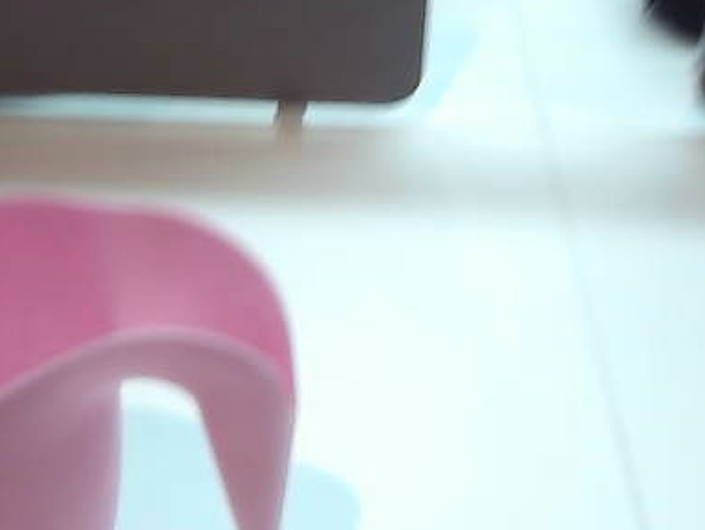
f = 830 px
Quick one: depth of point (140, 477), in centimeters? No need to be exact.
42 cm.
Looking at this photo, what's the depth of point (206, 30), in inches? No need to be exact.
24 in.
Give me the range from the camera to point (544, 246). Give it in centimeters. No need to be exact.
56 cm.
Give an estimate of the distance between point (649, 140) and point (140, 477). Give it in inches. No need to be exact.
18 in.
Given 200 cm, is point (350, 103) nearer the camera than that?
Yes.
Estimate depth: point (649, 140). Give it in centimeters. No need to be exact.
66 cm.
